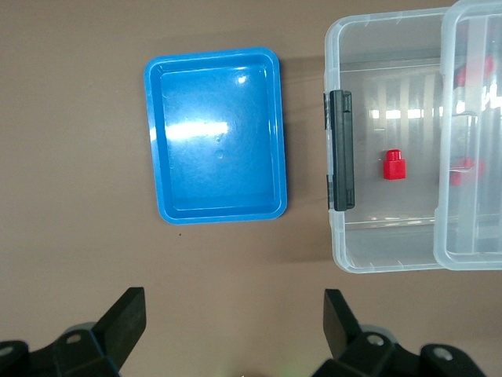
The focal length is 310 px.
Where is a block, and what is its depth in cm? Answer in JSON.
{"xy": [393, 165], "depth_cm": 58.4}
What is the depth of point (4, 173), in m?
0.651
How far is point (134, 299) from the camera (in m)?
0.137
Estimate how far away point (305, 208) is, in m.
0.637
